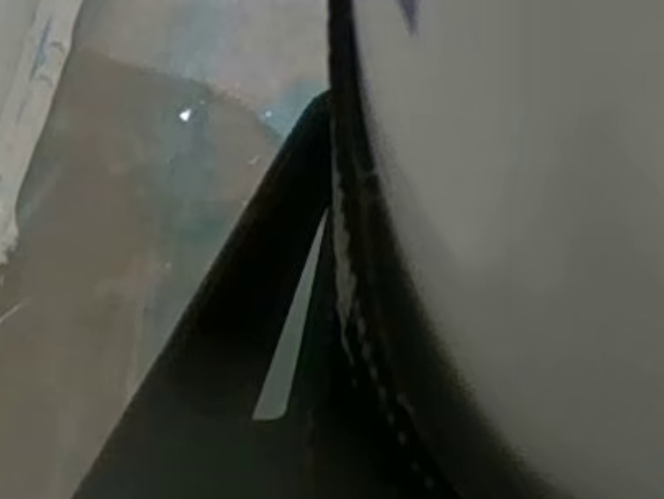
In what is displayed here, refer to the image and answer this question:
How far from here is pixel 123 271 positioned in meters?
0.25

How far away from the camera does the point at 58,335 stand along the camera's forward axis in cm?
24.6

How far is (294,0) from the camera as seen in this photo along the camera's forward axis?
271 mm

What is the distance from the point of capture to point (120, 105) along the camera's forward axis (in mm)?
262

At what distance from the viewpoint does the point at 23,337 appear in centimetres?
24.6

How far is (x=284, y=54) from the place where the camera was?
267 mm

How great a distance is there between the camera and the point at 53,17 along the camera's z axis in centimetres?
26.7

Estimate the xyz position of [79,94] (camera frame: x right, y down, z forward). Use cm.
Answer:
(-6.0, -3.8, 26.2)

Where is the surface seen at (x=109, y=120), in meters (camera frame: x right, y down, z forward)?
(-0.052, -0.031, 0.261)

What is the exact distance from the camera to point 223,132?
261 mm

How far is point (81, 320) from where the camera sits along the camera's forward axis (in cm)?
24.8

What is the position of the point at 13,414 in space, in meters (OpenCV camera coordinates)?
(-0.067, 0.035, 0.241)
